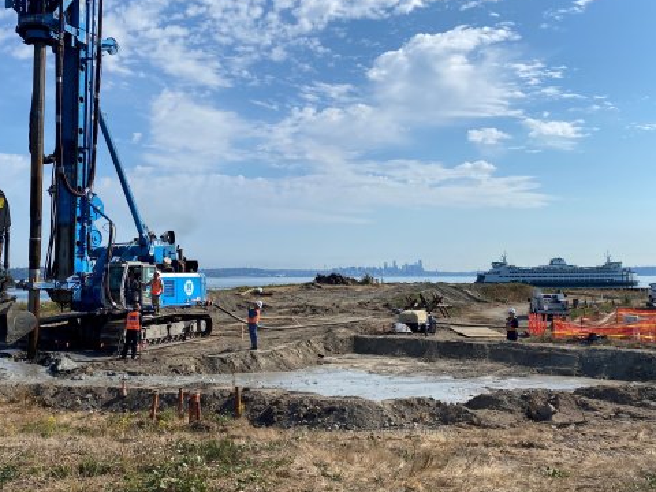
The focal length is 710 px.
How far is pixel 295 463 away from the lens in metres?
8.54

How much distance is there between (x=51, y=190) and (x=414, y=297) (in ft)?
79.1

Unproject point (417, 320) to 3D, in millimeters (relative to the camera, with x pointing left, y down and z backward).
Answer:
(-3342, 2780, -26876)

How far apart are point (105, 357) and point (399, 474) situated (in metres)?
13.9

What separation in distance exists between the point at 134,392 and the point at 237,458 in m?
6.09

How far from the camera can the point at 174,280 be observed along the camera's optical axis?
23.2 metres

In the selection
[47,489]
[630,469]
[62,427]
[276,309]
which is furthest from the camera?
[276,309]

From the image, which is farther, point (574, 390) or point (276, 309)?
point (276, 309)

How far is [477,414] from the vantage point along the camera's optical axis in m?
12.4

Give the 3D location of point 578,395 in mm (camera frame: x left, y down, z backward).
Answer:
(-5009, 2987, -14496)

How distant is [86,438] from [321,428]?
12.3ft

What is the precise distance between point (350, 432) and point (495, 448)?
2501 millimetres

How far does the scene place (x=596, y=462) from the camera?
9218 mm

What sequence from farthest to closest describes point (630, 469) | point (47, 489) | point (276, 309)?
point (276, 309) > point (630, 469) > point (47, 489)

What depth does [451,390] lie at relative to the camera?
17.2m

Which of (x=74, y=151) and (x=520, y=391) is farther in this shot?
(x=74, y=151)

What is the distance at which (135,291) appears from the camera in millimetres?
21000

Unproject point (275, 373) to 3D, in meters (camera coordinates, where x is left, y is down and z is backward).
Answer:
(1.46, 3.54, -19.88)

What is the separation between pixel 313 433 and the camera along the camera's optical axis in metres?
11.2

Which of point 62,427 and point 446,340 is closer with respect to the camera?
point 62,427

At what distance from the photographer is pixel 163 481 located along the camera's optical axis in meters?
6.73

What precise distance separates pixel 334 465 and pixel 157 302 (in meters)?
14.2

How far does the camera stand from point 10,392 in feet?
48.7
